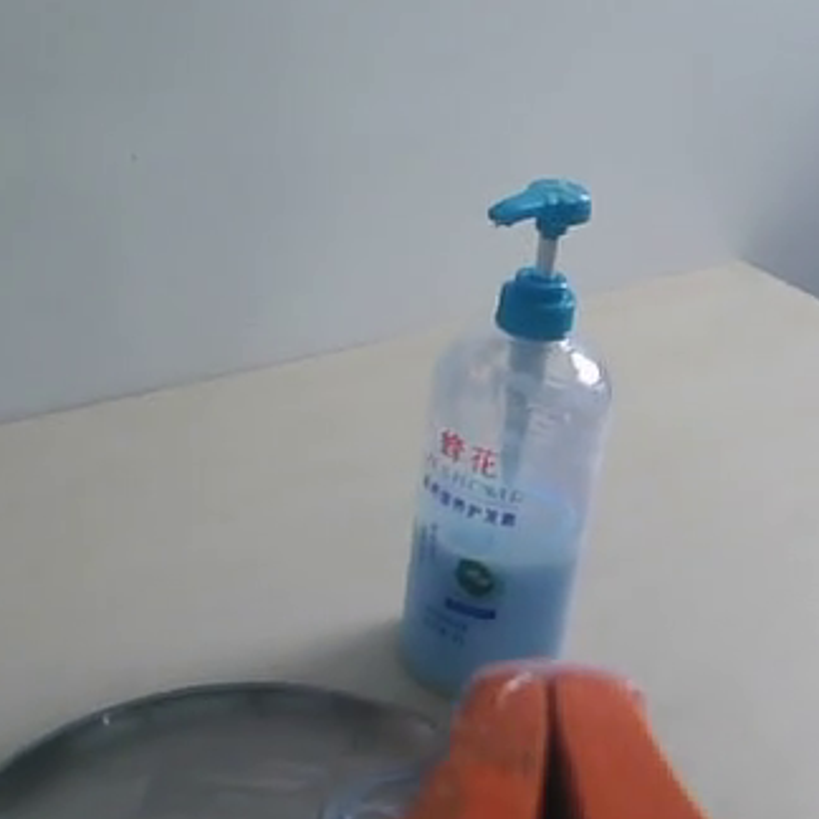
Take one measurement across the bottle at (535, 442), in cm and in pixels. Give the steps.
Real span ≈ 7.9 cm
Endpoints: (427, 426), (599, 452)
Span in the image = √((599 − 427)² + (452 − 426)²) = 174 px
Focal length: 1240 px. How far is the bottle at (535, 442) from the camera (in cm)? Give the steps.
Depth = focal length × real span ÷ span in the image = 1240 × 7.9 ÷ 174 = 56.3 cm
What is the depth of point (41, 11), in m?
0.667
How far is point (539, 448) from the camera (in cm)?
54.7
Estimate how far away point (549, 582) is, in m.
0.588
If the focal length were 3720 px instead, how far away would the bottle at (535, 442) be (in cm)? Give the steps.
Depth = focal length × real span ÷ span in the image = 3720 × 7.9 ÷ 174 = 168.9 cm
